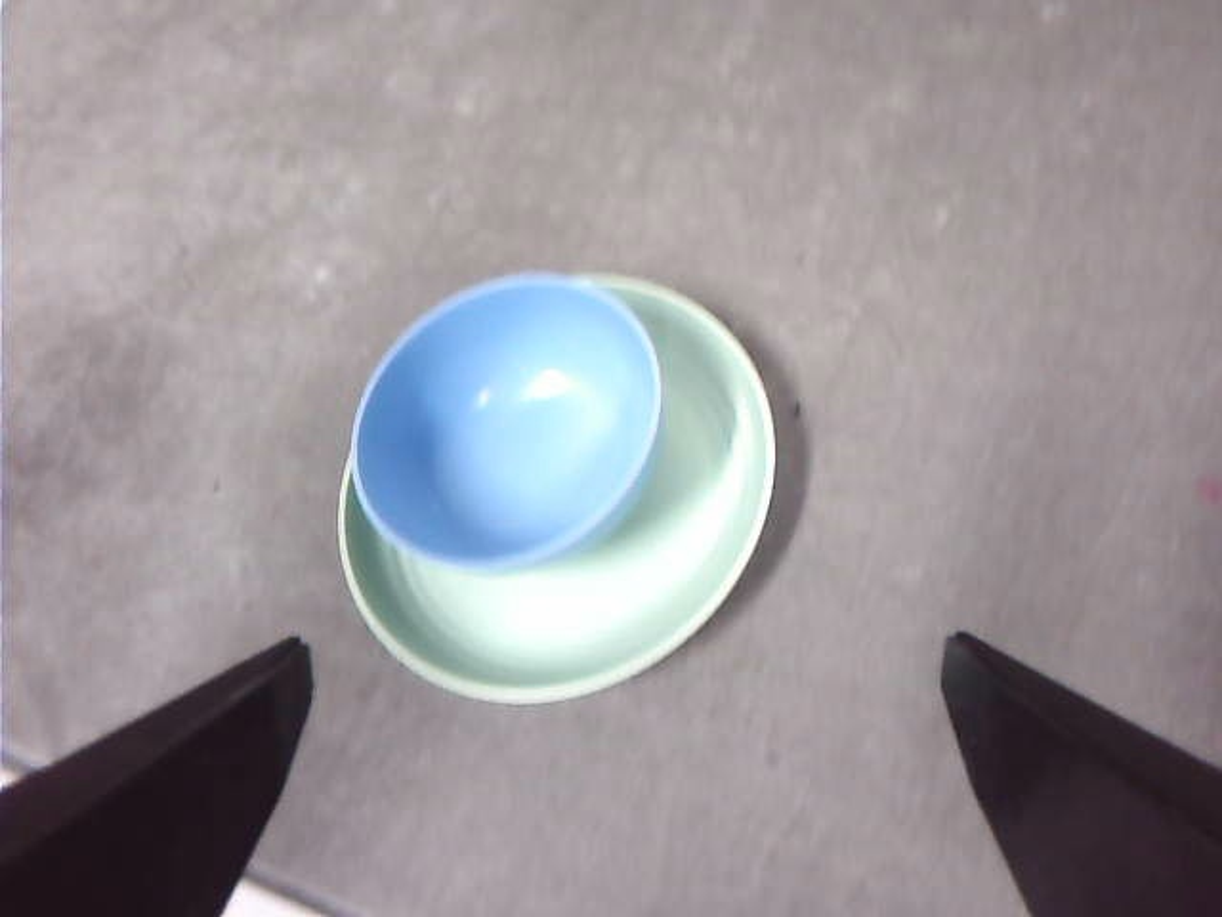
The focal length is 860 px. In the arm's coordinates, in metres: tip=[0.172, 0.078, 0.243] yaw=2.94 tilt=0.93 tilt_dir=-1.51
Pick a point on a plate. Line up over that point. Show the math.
Plate: pixel (707, 514)
Spot straight below the gripper: (822, 835)
Gap right in the image ≈ -0.035 m
Gap up in the image ≈ 0.128 m
Image right, in the arm's axes = (cos(yaw), sin(yaw)) = (cos(2.94), sin(2.94)) = (-0.980, 0.200)
Image up, in the arm's axes = (-sin(yaw), cos(yaw)) = (-0.200, -0.980)
Move = gap right × image right + gap up × image up = -0.035 × (-0.980, 0.200) + 0.128 × (-0.200, -0.980) = (0.009, -0.132) m
Goal = tip + move = (0.172, 0.078) + (0.009, -0.132) = (0.181, -0.054) m
Length of the move = √(0.009² + (-0.132)²) = 0.132 m
Lined up before the move (within 0.02 m)? 0.132 ≥ 0.02, so no
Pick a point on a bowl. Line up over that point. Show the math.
Bowl: pixel (506, 421)
Spot straight below the gripper: (822, 835)
Gap right in the image ≈ -0.129 m
Gap up in the image ≈ 0.184 m
Image right, in the arm's axes = (cos(yaw), sin(yaw)) = (cos(2.94), sin(2.94)) = (-0.980, 0.200)
Image up, in the arm's axes = (-sin(yaw), cos(yaw)) = (-0.200, -0.980)
Move = gap right × image right + gap up × image up = -0.129 × (-0.980, 0.200) + 0.184 × (-0.200, -0.980) = (0.090, -0.206) m
Goal = tip + move = (0.172, 0.078) + (0.090, -0.206) = (0.262, -0.128) m
Length of the move = √(0.090² + (-0.206)²) = 0.225 m
Lined up before the move (within 0.02 m)? 0.225 ≥ 0.02, so no
